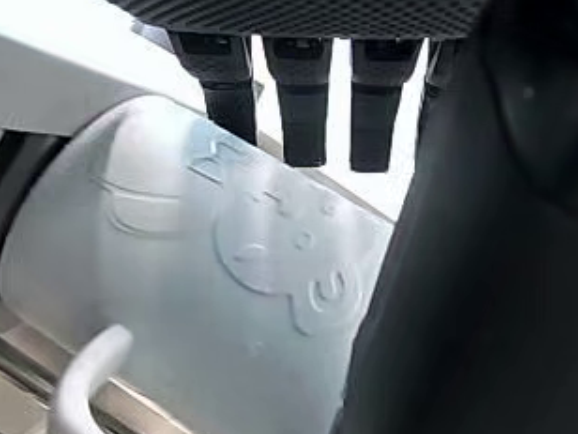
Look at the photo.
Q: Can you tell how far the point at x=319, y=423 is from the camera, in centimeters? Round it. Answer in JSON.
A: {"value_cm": 11}
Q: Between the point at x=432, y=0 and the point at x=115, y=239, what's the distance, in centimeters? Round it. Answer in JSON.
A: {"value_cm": 8}
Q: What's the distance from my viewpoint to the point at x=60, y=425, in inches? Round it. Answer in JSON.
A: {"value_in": 4}
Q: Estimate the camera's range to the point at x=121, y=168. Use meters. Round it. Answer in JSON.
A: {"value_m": 0.12}
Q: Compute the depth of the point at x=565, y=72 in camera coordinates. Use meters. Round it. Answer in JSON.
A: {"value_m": 0.04}
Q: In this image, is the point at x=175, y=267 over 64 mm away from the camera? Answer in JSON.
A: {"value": true}
